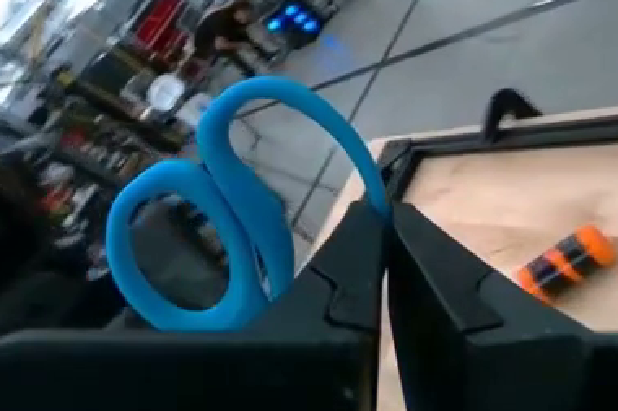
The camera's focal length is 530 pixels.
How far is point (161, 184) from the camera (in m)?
0.106
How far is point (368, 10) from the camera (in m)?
4.364
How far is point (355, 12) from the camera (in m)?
4.646
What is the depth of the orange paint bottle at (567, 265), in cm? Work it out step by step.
True size ≈ 3.5 cm
Edge pixels: (554, 246), (580, 283)
Apparent size = √((580 − 554)² + (283 − 246)²) = 45 px
Depth = focal length × true size / apparent size = 530 × 3.5 / 45 = 41.2 cm
